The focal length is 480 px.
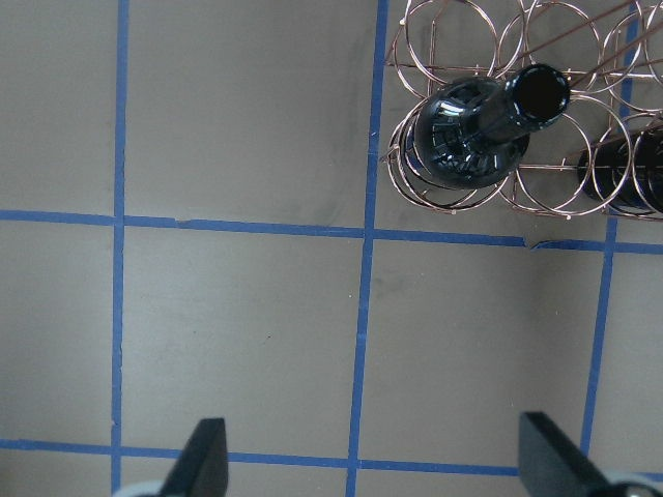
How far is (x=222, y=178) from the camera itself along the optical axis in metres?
0.464

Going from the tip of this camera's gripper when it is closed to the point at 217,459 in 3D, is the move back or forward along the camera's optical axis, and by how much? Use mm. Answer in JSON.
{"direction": "back", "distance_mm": 27}

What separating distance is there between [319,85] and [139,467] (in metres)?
0.429

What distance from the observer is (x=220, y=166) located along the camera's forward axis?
0.463 meters

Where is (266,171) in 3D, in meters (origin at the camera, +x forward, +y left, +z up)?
(0.464, 0.069, 0.072)

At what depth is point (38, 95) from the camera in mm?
456

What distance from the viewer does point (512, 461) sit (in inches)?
19.46

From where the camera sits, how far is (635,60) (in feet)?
1.406

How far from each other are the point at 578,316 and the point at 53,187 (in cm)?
53.4

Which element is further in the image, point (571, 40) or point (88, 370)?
point (88, 370)

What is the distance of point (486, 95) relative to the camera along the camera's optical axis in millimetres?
276

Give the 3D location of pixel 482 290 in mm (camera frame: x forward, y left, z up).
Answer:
(476, -144, -45)

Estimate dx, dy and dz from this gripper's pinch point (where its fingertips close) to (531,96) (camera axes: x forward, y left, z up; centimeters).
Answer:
(4.8, -7.4, 12.5)

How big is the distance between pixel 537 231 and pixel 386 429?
25.0 cm

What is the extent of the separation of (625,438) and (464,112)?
0.415m

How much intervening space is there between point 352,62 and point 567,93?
0.281 meters

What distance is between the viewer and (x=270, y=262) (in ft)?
1.553

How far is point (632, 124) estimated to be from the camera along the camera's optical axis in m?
0.459

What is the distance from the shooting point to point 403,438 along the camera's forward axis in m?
0.492

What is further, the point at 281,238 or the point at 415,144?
the point at 281,238

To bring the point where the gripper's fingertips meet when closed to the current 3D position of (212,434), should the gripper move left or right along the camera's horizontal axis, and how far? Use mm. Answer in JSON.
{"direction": "left", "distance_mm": 45}

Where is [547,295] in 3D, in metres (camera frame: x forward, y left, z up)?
(0.476, -0.209, -0.050)

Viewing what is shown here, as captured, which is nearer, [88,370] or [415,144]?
[415,144]

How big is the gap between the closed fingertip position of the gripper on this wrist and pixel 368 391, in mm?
340

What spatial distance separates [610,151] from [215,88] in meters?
0.354
